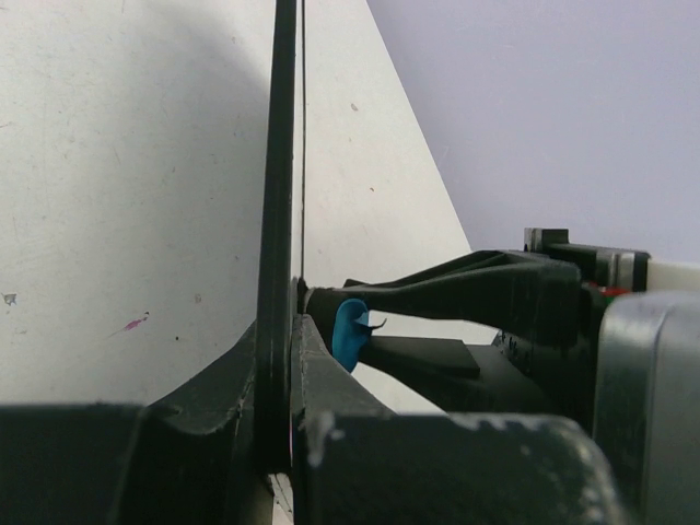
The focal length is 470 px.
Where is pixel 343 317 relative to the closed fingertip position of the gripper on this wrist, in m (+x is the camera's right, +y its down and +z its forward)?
(0.017, 0.004, 0.046)

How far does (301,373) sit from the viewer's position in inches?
3.62

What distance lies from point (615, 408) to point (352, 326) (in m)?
0.121

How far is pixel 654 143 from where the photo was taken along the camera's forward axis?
0.584m

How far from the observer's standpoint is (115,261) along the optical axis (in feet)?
0.714

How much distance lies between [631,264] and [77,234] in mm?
215

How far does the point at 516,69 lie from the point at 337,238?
15.50 inches

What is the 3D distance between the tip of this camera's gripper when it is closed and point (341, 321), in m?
0.049

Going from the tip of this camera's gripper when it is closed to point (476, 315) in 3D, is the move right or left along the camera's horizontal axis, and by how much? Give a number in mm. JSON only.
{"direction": "right", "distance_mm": 63}

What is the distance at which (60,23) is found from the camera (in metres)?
0.235

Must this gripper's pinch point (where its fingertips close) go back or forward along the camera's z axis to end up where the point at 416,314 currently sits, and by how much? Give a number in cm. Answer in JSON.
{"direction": "forward", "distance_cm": 4.4}

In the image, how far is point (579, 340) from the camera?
0.460 feet

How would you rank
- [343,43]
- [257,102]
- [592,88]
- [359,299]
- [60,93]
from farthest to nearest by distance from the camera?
[592,88], [343,43], [257,102], [60,93], [359,299]

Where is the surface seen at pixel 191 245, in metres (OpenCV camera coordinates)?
(-0.090, -0.010, 0.261)

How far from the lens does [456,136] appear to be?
677 millimetres

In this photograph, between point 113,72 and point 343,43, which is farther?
point 343,43

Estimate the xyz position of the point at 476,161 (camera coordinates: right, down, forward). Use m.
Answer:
(0.172, -0.139, 0.674)

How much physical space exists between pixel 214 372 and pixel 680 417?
81 mm

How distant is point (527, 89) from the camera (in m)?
0.626

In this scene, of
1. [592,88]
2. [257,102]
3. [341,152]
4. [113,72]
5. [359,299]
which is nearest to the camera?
[359,299]

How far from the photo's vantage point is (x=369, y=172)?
483 mm

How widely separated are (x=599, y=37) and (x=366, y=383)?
19.72 inches

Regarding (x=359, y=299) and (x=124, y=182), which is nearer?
(x=359, y=299)

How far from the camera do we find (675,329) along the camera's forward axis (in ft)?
0.264

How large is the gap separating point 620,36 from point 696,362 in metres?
0.621

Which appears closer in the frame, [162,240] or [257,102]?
[162,240]

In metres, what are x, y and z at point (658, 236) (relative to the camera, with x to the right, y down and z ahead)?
(0.370, -0.031, 0.604)
